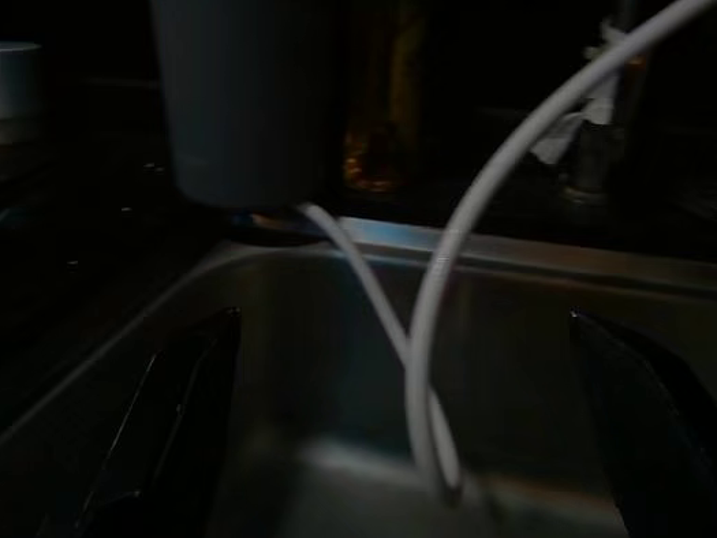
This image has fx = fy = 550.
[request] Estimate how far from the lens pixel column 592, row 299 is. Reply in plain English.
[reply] Pixel column 592, row 299 sits 36.4 centimetres from the camera.
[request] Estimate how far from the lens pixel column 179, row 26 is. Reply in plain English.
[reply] Pixel column 179, row 26 sits 32.8 centimetres from the camera.
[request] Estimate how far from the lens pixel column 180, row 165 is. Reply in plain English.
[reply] Pixel column 180, row 165 sits 38.4 centimetres from the camera.
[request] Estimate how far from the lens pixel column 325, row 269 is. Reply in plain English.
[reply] Pixel column 325, row 269 sits 39.6 centimetres from the camera.
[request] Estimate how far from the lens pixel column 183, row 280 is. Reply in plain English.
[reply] Pixel column 183, row 280 sits 36.1 centimetres from the camera.
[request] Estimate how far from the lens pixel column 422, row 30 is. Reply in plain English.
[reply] Pixel column 422, row 30 sits 37.7 centimetres from the camera.
